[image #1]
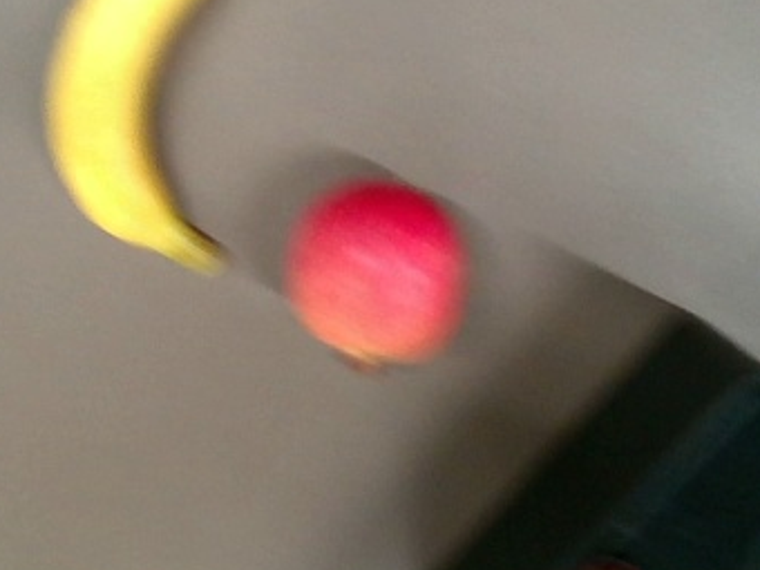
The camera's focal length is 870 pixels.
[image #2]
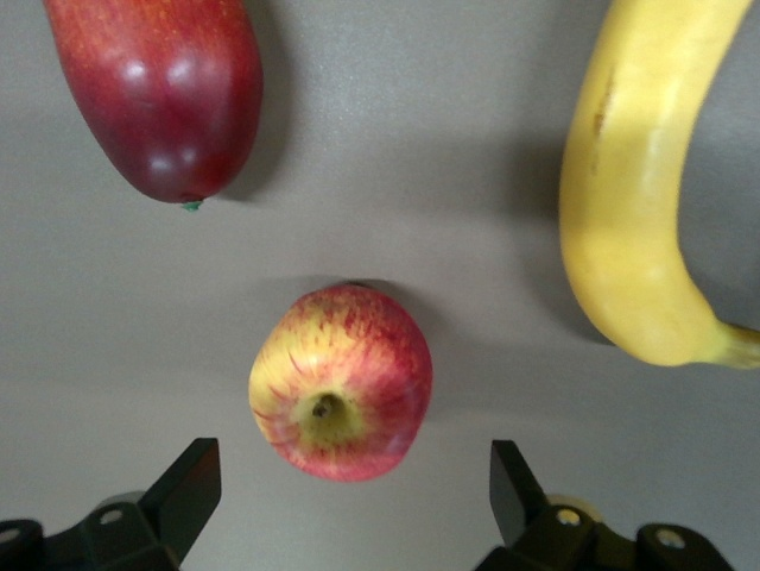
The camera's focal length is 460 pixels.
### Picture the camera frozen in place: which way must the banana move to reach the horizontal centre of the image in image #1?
right

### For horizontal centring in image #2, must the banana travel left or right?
left

